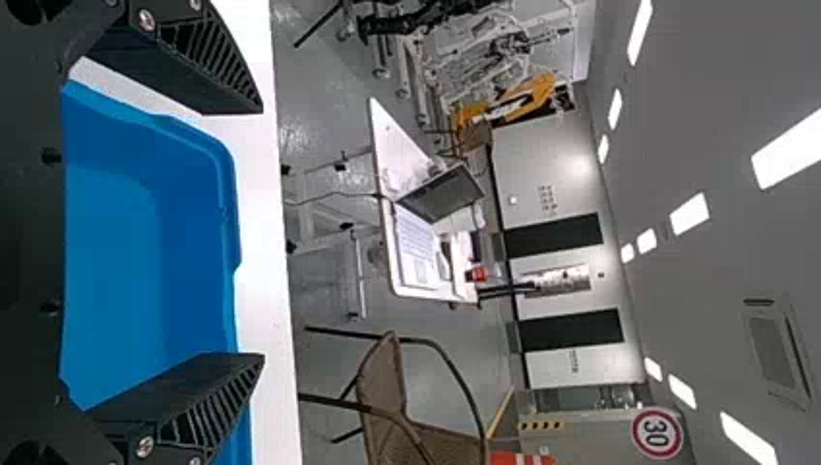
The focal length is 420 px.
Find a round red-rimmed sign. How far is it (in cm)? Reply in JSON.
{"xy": [657, 434], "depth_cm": 408.8}
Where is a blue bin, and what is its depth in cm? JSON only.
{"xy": [152, 229], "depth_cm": 39.1}
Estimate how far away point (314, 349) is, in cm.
197.9
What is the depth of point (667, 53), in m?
4.58
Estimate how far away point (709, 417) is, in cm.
543.4
